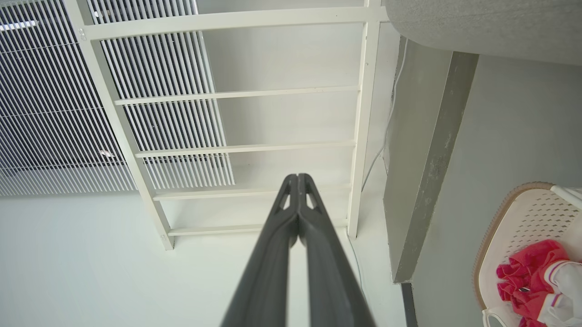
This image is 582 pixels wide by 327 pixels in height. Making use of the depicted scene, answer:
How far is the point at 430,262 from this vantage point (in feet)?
2.634

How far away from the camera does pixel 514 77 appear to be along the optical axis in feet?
1.473

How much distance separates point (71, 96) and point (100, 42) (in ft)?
1.137

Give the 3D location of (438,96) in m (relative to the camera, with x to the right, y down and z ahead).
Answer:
(0.408, -0.182, 0.607)

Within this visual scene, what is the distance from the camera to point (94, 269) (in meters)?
0.983

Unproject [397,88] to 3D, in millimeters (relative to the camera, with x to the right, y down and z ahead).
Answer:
(411, -285, 855)

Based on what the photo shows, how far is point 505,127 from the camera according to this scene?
48.1 cm

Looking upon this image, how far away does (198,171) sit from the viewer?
2.961 feet

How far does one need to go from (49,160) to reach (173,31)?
964 millimetres

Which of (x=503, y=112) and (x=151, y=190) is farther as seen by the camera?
(x=151, y=190)

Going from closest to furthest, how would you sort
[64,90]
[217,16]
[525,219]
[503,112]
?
[525,219]
[503,112]
[217,16]
[64,90]

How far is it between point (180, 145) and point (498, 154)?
0.960 m

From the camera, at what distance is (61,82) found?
808mm

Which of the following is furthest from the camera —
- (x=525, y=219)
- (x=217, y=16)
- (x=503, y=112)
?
(x=217, y=16)

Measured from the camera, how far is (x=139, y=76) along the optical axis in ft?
2.379

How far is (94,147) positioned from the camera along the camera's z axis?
973mm

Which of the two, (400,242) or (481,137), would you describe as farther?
(400,242)

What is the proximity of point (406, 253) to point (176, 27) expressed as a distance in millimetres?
1115

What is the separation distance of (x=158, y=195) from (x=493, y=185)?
110.8 centimetres

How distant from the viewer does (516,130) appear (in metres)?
0.454

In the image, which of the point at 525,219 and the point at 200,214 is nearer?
the point at 525,219

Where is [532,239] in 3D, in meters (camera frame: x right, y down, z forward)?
(0.426, 0.138, 0.369)

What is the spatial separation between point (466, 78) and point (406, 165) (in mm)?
340
